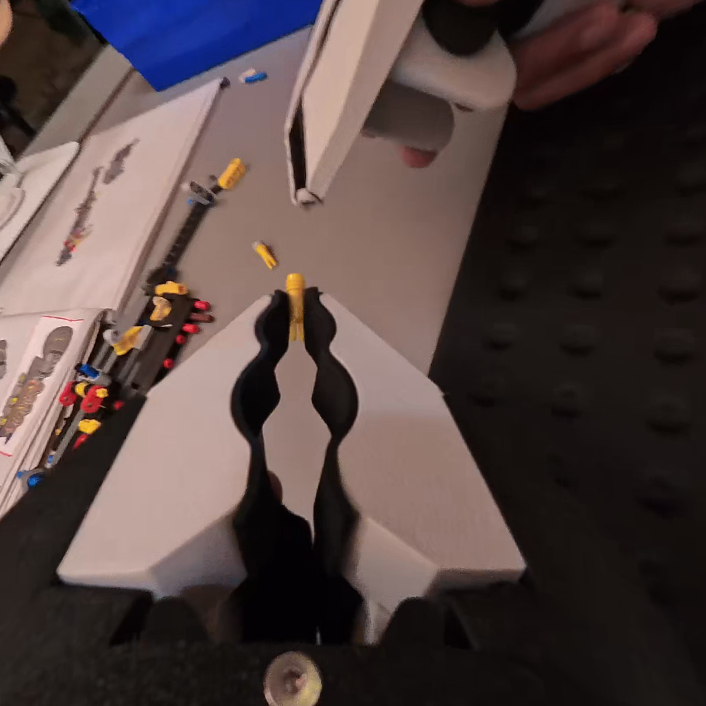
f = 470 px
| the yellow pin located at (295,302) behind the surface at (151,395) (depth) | 0.047 metres |
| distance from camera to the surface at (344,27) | 0.129 metres |
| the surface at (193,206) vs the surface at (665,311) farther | the surface at (193,206) |
